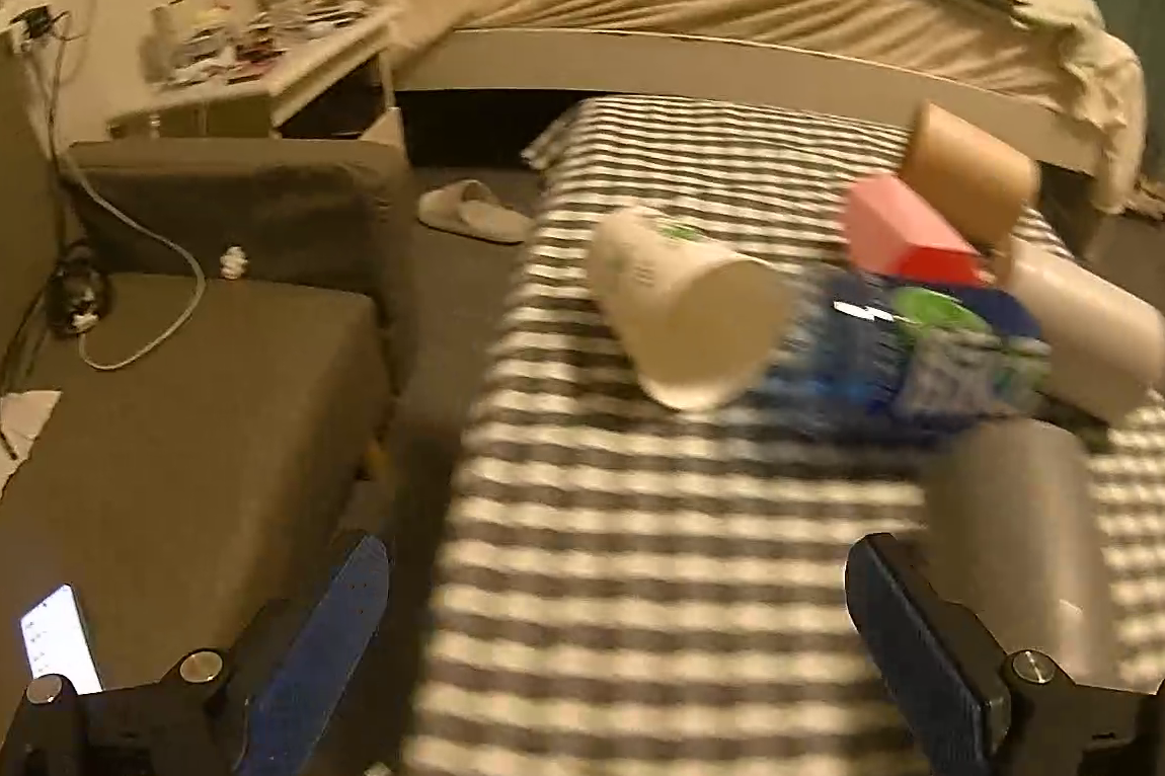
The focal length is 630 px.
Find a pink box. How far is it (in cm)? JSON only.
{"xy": [894, 233], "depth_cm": 27.8}
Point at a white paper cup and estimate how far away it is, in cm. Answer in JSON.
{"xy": [697, 311], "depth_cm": 24.1}
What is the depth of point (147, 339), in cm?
56.8
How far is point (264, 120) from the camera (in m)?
0.752
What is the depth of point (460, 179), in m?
1.419
